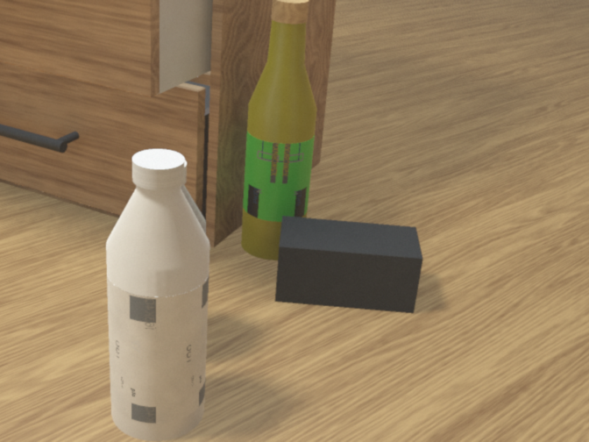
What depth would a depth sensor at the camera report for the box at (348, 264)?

66.2cm or so.

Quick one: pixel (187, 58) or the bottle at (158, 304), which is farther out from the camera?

Pixel (187, 58) sits farther back.

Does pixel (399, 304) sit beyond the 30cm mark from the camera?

yes

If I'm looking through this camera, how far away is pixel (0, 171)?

It's roughly 82.3cm from the lens.

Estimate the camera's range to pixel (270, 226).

I'd say 72.8cm.

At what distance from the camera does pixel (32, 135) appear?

About 74.0cm.

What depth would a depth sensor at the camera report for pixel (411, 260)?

Around 65.8cm.

